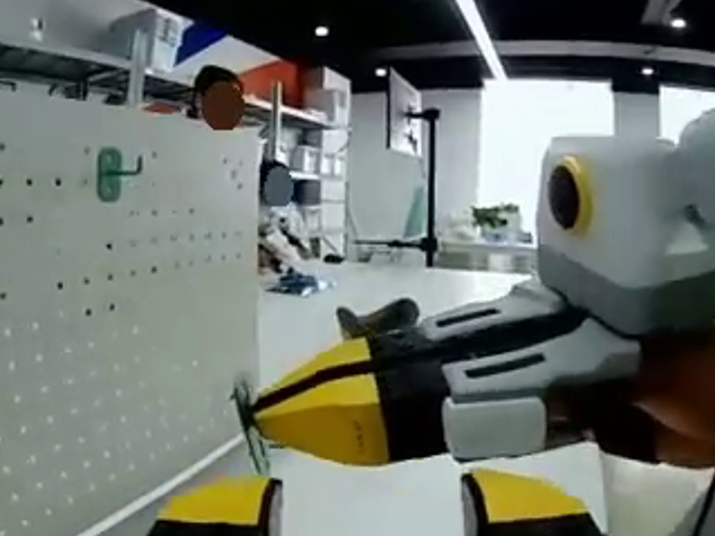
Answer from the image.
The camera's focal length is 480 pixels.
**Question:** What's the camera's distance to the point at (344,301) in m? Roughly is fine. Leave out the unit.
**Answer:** 1.4

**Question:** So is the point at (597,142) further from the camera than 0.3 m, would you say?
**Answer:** nope

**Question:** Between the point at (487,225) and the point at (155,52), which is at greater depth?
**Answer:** point at (487,225)

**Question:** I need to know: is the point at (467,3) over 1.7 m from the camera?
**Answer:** yep

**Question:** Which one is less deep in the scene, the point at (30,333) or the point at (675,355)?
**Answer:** point at (675,355)

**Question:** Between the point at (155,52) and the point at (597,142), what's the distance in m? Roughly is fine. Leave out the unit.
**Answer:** 3.1

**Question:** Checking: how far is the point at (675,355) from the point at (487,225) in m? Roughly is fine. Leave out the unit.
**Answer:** 4.0

